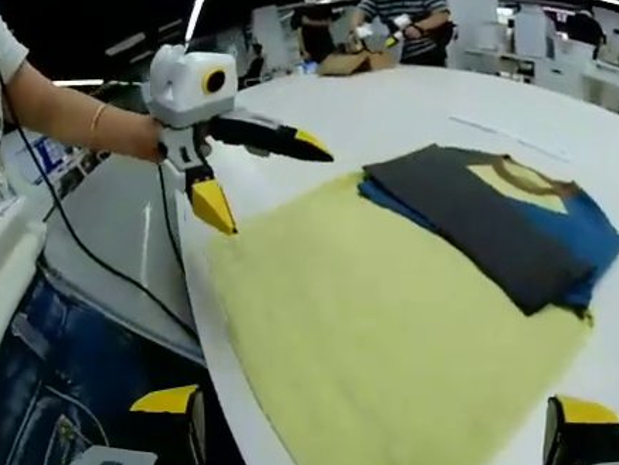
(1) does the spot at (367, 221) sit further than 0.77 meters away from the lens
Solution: no
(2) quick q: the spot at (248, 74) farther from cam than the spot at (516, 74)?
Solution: yes
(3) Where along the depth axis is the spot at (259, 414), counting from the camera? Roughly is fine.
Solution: 0.19 meters
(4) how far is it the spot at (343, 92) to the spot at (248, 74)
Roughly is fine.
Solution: 4.15 meters
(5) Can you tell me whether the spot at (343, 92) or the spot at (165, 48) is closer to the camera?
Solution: the spot at (165, 48)
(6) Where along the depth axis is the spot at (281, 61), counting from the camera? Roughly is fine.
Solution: 4.87 meters
